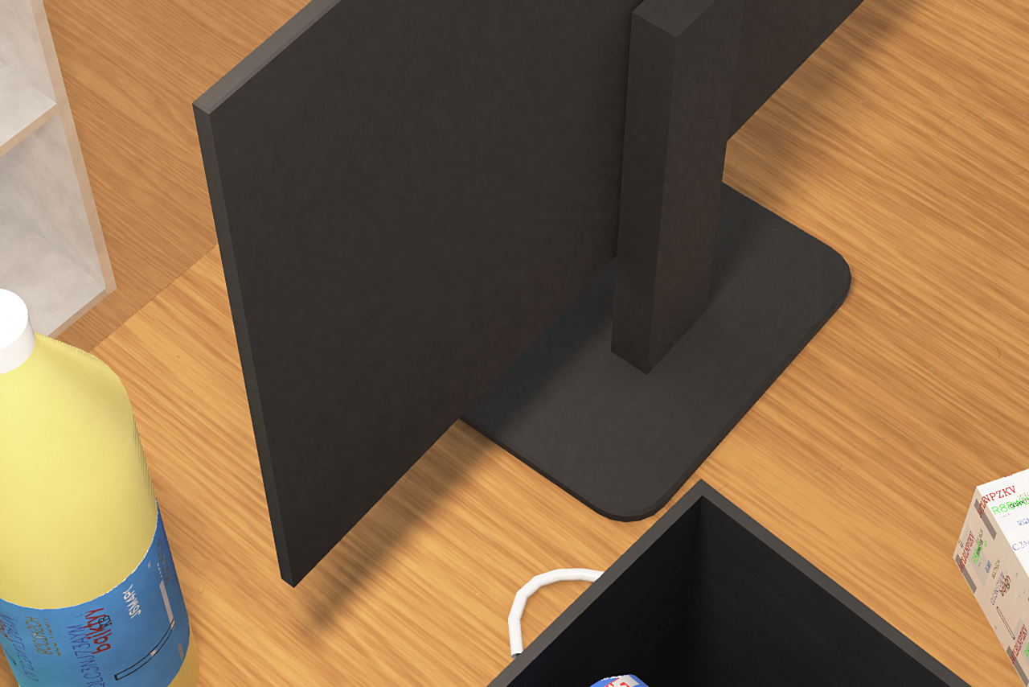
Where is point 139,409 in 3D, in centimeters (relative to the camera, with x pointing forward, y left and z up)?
(118.6, 20.5, -3.6)

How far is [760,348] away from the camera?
47.08 inches

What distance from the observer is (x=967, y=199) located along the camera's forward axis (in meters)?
1.27

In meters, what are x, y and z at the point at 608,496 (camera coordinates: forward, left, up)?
(1.142, -0.049, -0.081)

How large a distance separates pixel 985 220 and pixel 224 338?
44.4cm

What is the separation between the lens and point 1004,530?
3.470 feet

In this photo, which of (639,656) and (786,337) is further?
(786,337)

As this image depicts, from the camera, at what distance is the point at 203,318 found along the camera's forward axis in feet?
4.00

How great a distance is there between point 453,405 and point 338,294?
17.8cm

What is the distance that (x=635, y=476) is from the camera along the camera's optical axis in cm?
114.9

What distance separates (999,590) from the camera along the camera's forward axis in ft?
3.56

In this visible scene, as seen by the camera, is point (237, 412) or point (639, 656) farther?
point (237, 412)

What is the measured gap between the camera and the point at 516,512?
1.15m

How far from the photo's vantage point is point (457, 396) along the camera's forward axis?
1053mm

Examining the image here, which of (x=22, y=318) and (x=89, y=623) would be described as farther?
(x=89, y=623)

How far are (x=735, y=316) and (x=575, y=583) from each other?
0.614 feet

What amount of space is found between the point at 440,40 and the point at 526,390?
368mm
